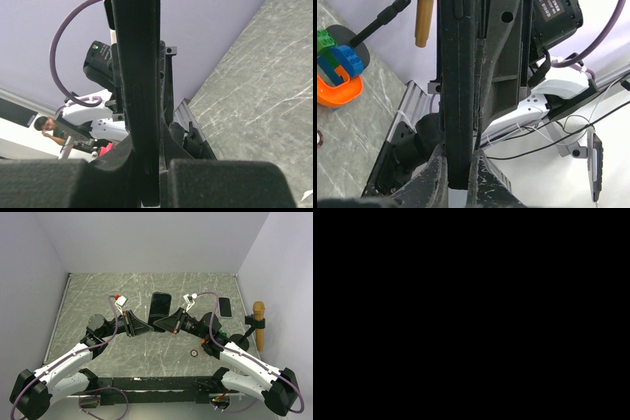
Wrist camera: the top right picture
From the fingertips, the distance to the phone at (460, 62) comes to 6 centimetres.
